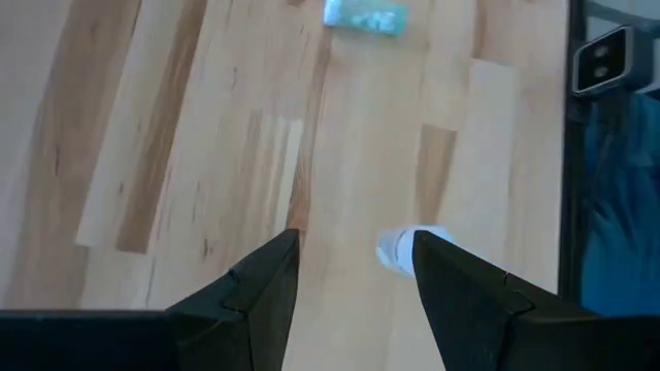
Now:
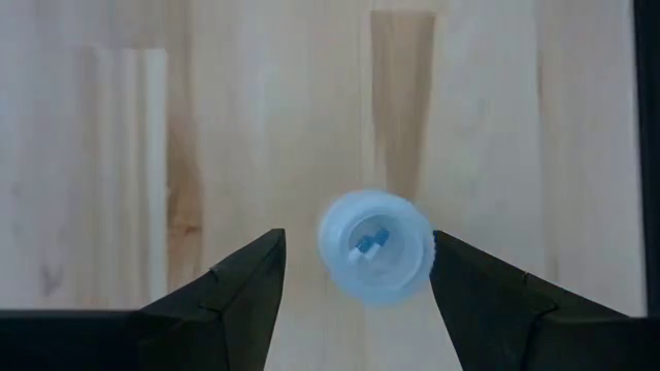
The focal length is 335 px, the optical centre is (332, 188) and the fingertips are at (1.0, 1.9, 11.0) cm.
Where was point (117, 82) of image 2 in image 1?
[271, 135]
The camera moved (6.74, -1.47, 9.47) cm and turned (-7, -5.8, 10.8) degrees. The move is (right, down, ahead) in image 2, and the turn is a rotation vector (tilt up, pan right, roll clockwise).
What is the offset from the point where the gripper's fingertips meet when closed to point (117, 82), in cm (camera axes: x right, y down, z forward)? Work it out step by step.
Match in image 1: (271, 135)
Lens distortion: small
Corrected for the turn = (271, 135) rotated by (7, 5.8, -10.8) degrees = (292, 103)
Shift in x = 292 - 117 = 175 px
Pixels from centre = 292 - 332 = -40 px
Depth = (focal length * move right - pixels from centre * move ahead) / shift = (335 * 6.74 - (-40) * 9.47) / 175 = (2257.9 - (-378.8)) / 175 = 2636.7 / 175 = 15.1 cm
Right of the camera = (x - centre x) * depth / focal length = (117 - 332) * 15.1 / 335 = -9.7 cm
Down from the camera = (y - centre y) * depth / focal length = (82 - 188) * 15.1 / 335 = -4.8 cm
Offset = (right, down, depth) - fingertips = (-9.7, -4.8, 15.1) - (1.0, 1.9, 11.0) = (-10.7, -6.7, 4.1) cm
If I closed now, would that point be between the fingertips? no
